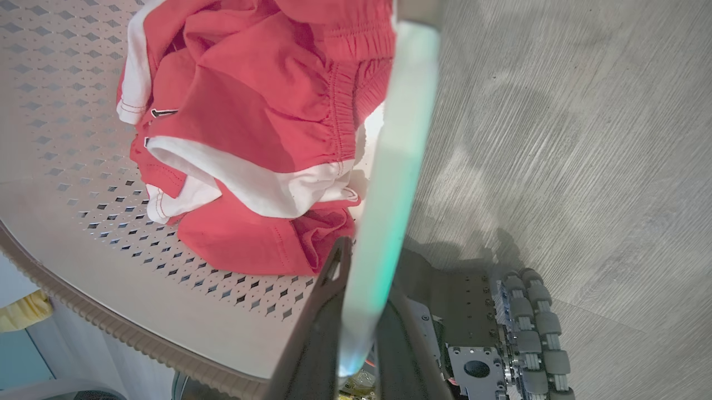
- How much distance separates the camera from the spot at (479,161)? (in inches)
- The spot at (479,161) sits about 13.7in away.
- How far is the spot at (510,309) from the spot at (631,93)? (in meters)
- ~0.262m
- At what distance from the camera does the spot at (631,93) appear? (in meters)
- Looks like 0.275m.
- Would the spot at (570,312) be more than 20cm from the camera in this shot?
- yes
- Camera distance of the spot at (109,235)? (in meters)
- About 0.187m from the camera.
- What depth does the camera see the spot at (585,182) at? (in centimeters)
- The spot at (585,182) sits about 31.8cm away.
